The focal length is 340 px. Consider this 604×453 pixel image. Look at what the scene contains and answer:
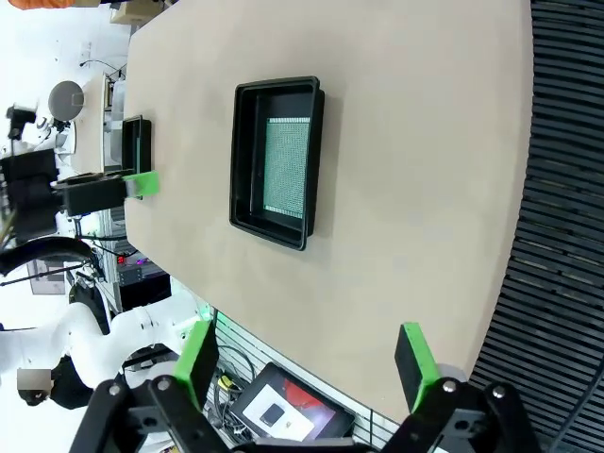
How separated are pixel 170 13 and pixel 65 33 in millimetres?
2990

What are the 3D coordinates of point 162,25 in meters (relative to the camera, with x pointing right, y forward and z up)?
(-0.303, 0.594, 0.459)

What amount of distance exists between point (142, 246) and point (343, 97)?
686mm

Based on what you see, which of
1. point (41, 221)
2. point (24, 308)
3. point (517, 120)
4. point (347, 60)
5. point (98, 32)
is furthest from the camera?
point (98, 32)

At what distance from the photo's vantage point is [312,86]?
0.327 meters

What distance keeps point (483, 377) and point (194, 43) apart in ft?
2.105

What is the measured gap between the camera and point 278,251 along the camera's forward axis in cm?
44.4

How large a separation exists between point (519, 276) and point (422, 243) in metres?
0.101

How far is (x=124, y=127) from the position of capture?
724 mm

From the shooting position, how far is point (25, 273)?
2153 millimetres

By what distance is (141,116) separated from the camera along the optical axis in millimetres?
639

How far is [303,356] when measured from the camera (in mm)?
446

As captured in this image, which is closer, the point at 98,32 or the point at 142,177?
the point at 142,177

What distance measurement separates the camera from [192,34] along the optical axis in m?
0.514

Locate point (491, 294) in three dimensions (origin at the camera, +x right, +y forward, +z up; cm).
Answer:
(16.7, 26.2, -5.2)

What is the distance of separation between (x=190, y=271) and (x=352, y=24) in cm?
51.9

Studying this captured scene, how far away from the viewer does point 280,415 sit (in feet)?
2.062

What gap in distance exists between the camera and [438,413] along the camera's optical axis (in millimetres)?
79

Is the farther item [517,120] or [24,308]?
[24,308]

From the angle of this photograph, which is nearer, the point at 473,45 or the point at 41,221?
the point at 473,45

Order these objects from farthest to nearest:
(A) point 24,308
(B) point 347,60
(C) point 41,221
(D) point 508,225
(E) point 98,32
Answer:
(E) point 98,32
(A) point 24,308
(B) point 347,60
(C) point 41,221
(D) point 508,225

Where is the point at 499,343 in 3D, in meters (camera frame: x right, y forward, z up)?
(0.168, 0.241, -0.091)

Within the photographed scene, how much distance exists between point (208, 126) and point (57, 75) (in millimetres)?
3127
